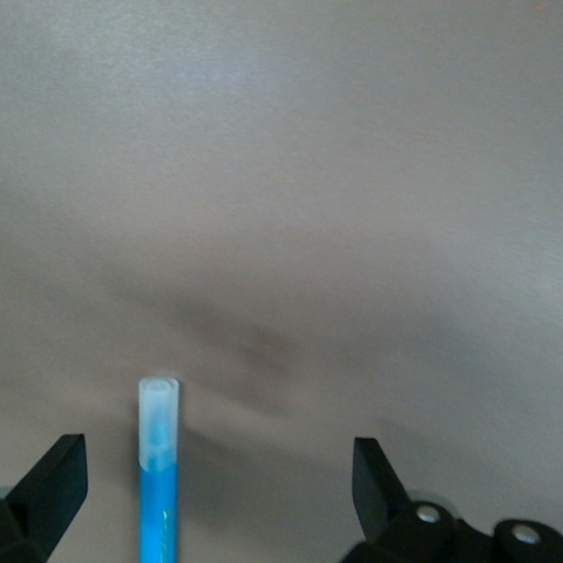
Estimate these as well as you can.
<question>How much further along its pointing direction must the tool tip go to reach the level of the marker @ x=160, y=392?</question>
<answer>It's 0.02 m.</answer>
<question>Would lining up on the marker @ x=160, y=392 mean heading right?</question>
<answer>No.</answer>
